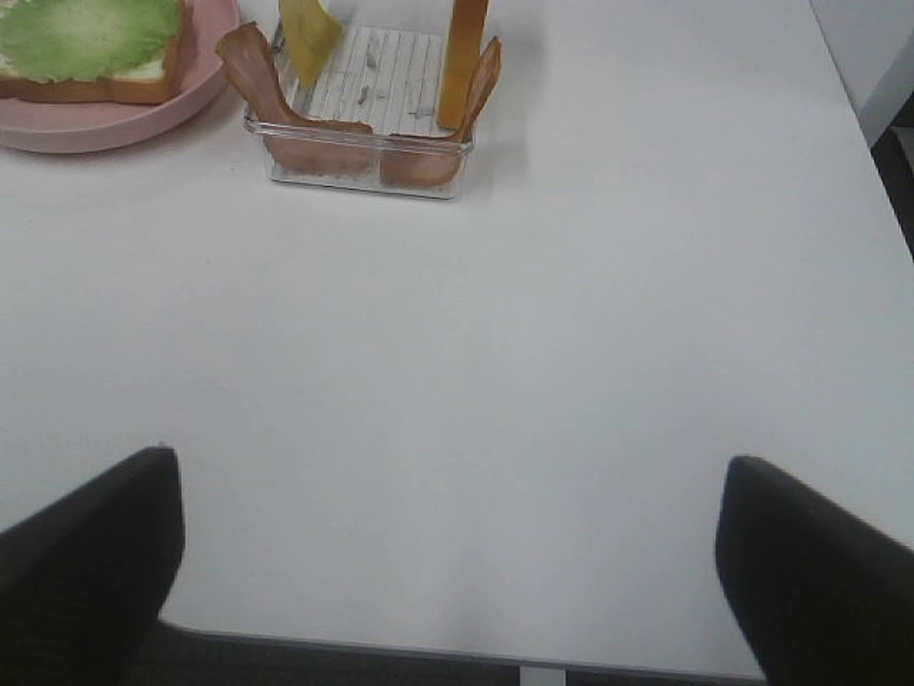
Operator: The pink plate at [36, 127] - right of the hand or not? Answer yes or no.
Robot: No.
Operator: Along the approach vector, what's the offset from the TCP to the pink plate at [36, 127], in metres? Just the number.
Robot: 0.362
